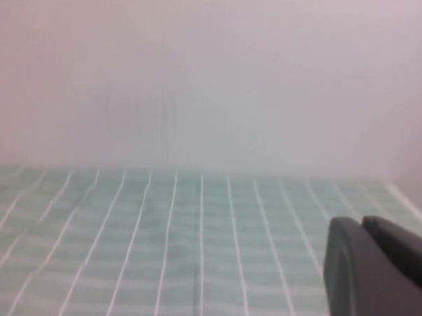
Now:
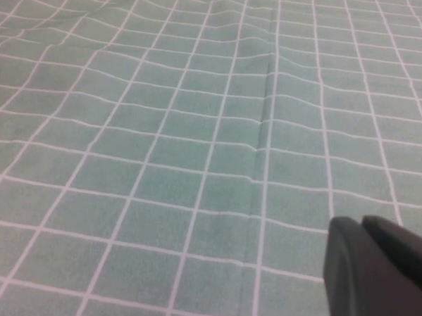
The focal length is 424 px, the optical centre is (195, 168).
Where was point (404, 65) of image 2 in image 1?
[313, 253]
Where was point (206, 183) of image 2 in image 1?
out of view
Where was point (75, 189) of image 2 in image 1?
out of view
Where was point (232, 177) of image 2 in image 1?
out of view
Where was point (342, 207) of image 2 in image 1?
out of view
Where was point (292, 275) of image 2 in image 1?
out of view
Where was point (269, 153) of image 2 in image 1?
out of view
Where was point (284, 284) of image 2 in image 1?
out of view
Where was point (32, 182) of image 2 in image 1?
out of view
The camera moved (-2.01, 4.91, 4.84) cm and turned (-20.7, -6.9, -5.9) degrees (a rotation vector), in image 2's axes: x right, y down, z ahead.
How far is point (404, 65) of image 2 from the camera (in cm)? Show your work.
Same point in image 1: (313, 253)
Lens distortion: small
Without the rotation = (313, 253) rotated by (20.7, 6.9, 5.9) degrees = (367, 113)
Shift in y = 113 - 65 = 48 px
Pixels from centre = 113 - 168 = -55 px
Depth = (focal length × move down - pixels from centre × move ahead) / shift = (424 × 4.91 - (-55) × 4.84) / 48 = (2081.84 - (-266.2)) / 48 = 2348.04 / 48 = 48.9 cm
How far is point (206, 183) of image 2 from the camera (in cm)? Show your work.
Same point in image 1: out of view, so can't triangulate
Estimated depth ≈ 31.6 cm
